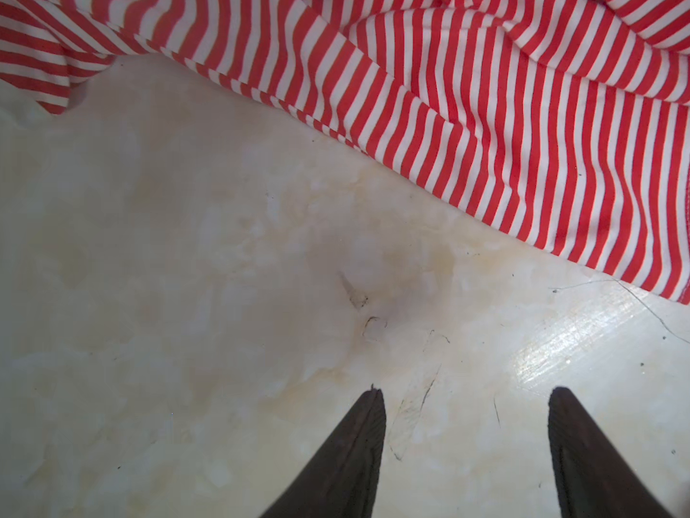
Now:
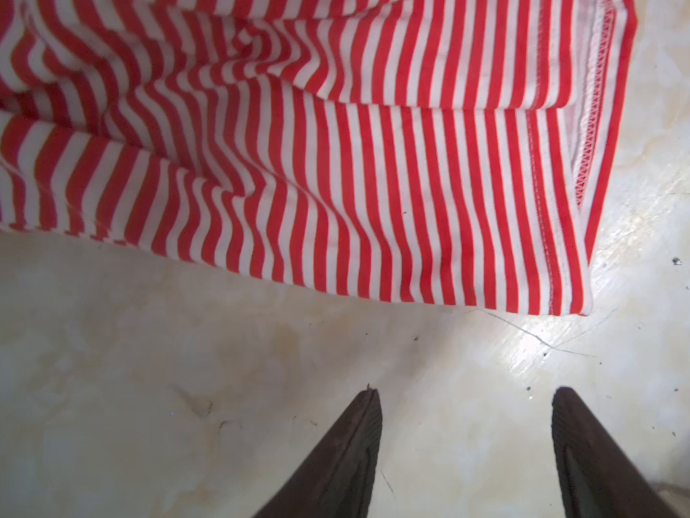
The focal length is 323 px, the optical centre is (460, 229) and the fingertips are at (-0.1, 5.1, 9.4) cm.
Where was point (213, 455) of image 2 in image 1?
[356, 343]
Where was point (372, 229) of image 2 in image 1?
[545, 183]
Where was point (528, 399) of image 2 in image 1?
[640, 374]
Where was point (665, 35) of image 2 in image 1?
out of view
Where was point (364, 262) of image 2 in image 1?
[531, 209]
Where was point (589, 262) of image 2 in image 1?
out of view
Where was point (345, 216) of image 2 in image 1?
[526, 166]
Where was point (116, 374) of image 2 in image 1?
[296, 251]
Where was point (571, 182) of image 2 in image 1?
out of view
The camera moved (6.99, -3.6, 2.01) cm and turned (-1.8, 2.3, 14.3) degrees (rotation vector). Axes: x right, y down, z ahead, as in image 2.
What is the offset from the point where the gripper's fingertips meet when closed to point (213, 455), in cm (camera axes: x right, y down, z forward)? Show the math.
Match in image 1: (356, 343)
Lens distortion: small
With the camera's turn undone = (356, 343) rotated by (1.8, -2.3, -14.3) degrees = (373, 357)
Shift in x = 373 - 213 = 160 px
Pixels from centre = 373 - 460 = -87 px
Depth = (focal length * move right - pixels from centre * move ahead) / shift = (323 * 6.99 - (-87) * 2.01) / 160 = (2257.77 - (-174.87)) / 160 = 2432.64 / 160 = 15.2 cm
Right of the camera ≈ -11.7 cm
Down from the camera ≈ 10.0 cm
Offset = (right, down, depth) - fingertips = (-11.7, 10.0, 15.2) - (-0.1, 5.1, 9.4) = (-11.6, 4.9, 5.8) cm
Between the fingers? no
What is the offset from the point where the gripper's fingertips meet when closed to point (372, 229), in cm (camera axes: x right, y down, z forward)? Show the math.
Match in image 1: (545, 183)
Lens distortion: small
With the camera's turn undone = (545, 183) rotated by (1.8, -2.3, -14.3) degrees = (517, 155)
Shift in x = 517 - 372 = 145 px
Pixels from centre = 517 - 460 = 57 px
Depth = (focal length * move right - pixels from centre * move ahead) / shift = (323 * 6.99 - 57 * 2.01) / 145 = (2257.77 - 114.57) / 145 = 2143.2 / 145 = 14.8 cm
Right of the camera = (x - centre x) * depth / focal length = (372 - 460) * 14.8 / 323 = -4.0 cm
Down from the camera = (y - centre y) * depth / focal length = (229 - 229) * 14.8 / 323 = 0.0 cm
Offset = (right, down, depth) - fingertips = (-4.0, 0.0, 14.8) - (-0.1, 5.1, 9.4) = (-3.9, -5.1, 5.4) cm
Between the fingers? no
